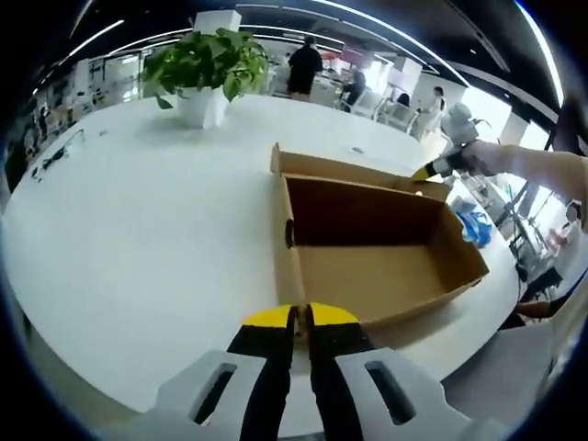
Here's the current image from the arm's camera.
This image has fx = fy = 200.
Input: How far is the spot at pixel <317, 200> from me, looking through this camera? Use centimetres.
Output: approx. 22.5 centimetres
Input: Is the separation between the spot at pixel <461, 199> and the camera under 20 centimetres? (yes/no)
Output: no
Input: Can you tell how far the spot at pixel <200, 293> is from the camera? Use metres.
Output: approx. 0.178 metres
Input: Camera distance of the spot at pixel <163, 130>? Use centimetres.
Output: approx. 42.4 centimetres
